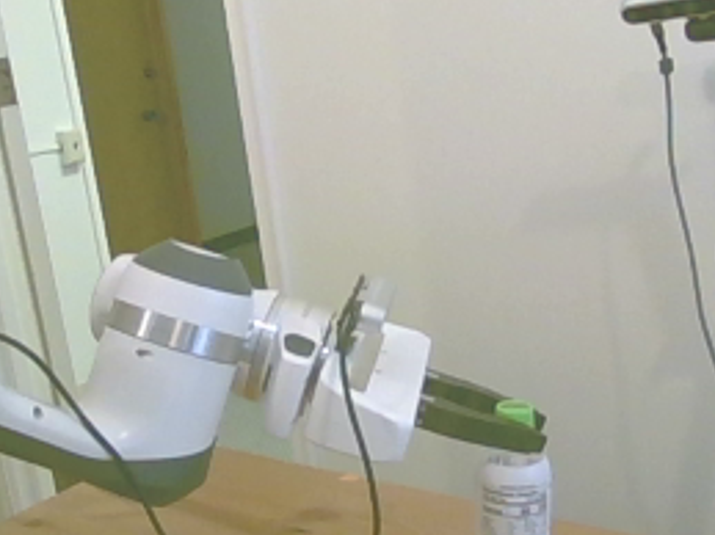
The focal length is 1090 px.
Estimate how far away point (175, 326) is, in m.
0.715
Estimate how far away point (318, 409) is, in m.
0.755
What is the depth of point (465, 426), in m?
0.810
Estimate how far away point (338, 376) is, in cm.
78.0
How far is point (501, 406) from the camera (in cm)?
84.3
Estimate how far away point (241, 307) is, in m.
0.738
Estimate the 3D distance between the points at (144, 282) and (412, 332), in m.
0.272
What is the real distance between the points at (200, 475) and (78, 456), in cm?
9.2
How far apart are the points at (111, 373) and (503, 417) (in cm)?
29.0
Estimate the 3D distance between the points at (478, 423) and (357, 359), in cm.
10.3
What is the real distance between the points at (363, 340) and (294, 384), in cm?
12.8
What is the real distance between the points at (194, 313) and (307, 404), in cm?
10.7
